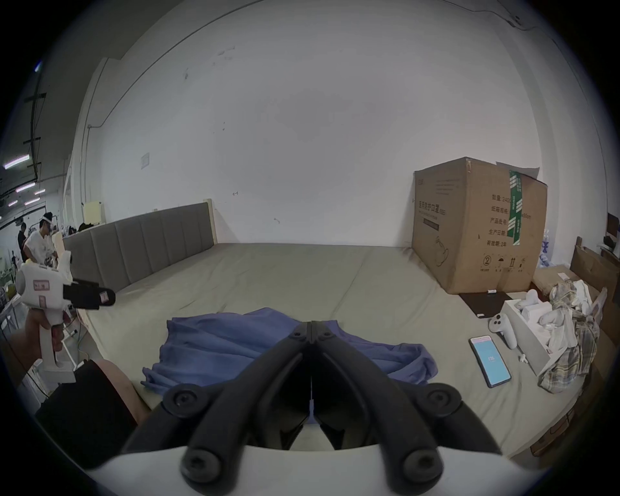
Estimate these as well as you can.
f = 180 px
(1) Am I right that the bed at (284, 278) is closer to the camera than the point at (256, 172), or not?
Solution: Yes.
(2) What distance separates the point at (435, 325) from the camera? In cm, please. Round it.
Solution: 42 centimeters.
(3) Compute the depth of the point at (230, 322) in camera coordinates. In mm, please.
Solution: 434 millimeters.
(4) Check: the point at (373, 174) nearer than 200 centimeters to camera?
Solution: Yes.
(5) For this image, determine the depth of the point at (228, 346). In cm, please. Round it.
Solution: 39 centimeters.
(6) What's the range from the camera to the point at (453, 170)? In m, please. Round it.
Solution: 0.51 meters.
